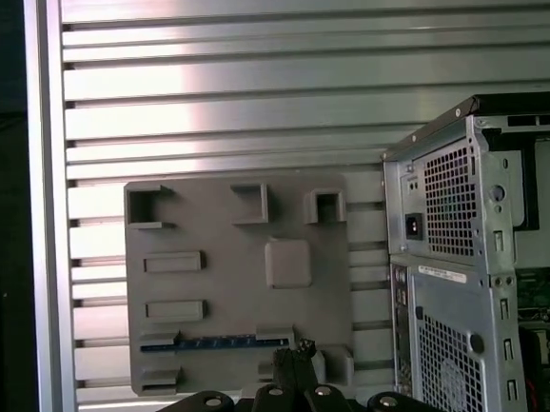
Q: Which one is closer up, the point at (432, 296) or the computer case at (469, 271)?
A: The computer case at (469, 271).
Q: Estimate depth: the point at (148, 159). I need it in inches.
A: 14.9 inches.
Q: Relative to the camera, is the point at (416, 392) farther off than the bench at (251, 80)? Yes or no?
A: No.
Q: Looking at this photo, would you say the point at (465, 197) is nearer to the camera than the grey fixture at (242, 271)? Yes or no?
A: Yes.
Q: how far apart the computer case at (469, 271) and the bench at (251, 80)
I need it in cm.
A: 27.1 centimetres.
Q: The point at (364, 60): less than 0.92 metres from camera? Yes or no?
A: Yes.
